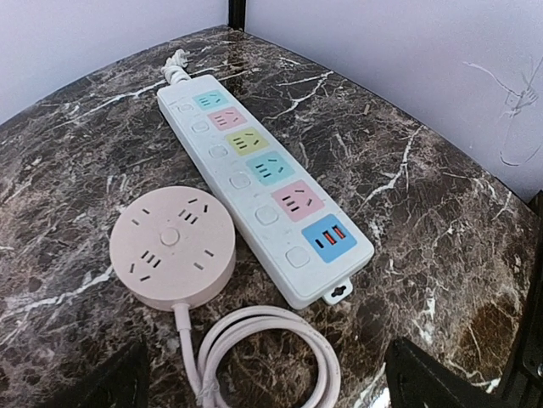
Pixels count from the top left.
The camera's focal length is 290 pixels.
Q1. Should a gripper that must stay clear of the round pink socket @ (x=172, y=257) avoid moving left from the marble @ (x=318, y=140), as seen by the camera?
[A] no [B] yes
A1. B

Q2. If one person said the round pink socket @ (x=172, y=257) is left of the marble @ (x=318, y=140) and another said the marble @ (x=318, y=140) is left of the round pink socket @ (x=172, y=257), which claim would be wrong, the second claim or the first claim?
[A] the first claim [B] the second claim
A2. B

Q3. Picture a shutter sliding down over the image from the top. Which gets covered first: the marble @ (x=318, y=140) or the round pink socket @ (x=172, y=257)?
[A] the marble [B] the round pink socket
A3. A

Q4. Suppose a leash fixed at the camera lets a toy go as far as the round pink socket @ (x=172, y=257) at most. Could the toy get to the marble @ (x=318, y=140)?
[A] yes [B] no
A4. B

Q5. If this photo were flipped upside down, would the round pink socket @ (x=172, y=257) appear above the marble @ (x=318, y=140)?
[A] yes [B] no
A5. A

